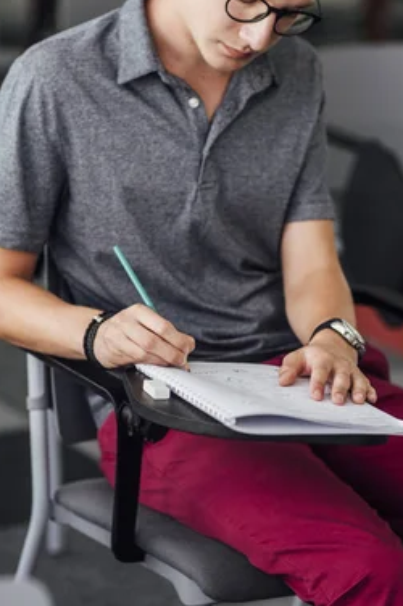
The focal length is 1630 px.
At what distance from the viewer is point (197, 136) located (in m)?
2.00

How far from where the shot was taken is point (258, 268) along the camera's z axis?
210 centimetres

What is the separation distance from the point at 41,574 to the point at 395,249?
90cm

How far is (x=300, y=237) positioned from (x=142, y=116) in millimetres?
275

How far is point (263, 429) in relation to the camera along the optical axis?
5.40 ft

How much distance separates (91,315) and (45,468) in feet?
1.05

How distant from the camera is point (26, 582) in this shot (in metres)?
0.95

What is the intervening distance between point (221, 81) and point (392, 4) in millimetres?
7546

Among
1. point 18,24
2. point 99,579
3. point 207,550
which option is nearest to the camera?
point 207,550

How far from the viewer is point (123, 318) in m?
1.81

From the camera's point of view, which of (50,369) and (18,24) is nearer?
(50,369)

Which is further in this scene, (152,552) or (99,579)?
(99,579)

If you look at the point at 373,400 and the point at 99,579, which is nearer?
the point at 373,400

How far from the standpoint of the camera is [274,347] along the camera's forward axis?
207cm

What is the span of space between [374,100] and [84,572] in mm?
1236

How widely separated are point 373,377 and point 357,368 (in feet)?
0.59

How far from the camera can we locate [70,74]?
6.40 ft

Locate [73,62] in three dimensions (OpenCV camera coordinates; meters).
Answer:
(-0.15, -0.29, 1.96)

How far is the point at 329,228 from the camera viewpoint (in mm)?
2121

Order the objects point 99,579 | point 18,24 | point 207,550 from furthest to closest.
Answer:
point 18,24
point 99,579
point 207,550

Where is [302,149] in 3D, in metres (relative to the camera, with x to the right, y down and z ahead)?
(0.13, -0.20, 2.09)

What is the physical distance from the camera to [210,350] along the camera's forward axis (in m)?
2.03

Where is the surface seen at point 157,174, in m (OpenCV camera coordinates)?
(-0.05, -0.16, 1.98)
